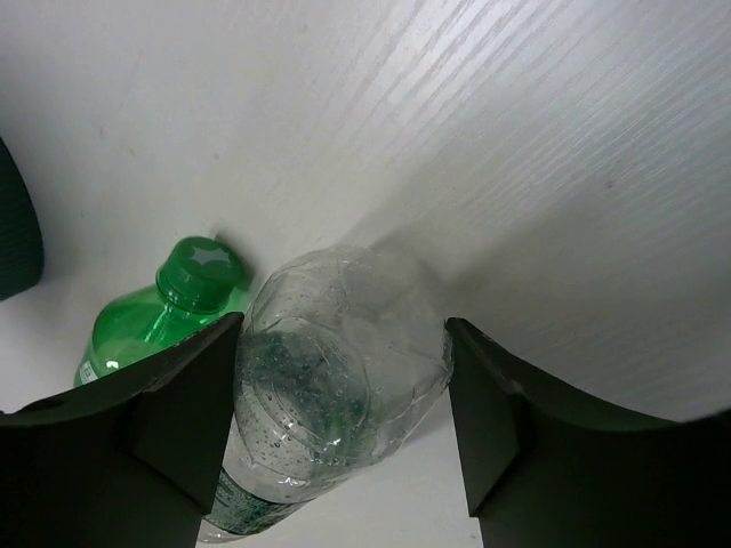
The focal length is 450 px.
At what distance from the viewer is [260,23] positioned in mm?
147

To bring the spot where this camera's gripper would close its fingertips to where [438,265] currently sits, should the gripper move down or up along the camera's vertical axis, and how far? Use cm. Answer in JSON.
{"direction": "up", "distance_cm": 2.2}

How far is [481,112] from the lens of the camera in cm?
12.3

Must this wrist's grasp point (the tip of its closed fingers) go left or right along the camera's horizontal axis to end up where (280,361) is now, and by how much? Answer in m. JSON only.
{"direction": "left", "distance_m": 0.020}

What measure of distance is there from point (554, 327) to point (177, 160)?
16.7 cm

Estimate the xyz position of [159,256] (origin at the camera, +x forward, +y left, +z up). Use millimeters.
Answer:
(234, 109, 13)

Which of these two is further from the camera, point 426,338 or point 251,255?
point 251,255

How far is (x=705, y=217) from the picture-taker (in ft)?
0.348

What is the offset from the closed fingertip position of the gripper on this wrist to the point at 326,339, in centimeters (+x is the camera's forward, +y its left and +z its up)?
(-1.5, 0.6, -0.1)

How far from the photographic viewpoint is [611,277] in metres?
0.123

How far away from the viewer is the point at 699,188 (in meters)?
0.105

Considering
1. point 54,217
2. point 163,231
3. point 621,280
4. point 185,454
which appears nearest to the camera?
point 185,454

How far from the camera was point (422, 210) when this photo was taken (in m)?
0.144

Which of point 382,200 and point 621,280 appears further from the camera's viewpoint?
point 382,200

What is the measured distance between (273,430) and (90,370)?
0.374 feet

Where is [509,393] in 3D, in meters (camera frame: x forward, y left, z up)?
(0.087, -0.028, -0.022)

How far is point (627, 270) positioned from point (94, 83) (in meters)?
0.231

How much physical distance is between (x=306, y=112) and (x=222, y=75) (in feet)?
0.130

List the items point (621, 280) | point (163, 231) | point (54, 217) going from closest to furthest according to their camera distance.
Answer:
1. point (621, 280)
2. point (163, 231)
3. point (54, 217)

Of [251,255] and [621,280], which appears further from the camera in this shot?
[251,255]

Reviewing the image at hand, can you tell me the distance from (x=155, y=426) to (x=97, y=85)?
0.186 meters

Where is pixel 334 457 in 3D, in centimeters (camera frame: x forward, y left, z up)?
(13.6, 1.0, -5.4)

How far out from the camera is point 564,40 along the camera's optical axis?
106 mm

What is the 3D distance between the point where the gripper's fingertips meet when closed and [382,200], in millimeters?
45

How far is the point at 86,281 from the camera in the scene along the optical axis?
0.291 meters

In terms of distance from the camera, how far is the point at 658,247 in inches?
4.49

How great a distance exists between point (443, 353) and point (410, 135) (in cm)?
7.0
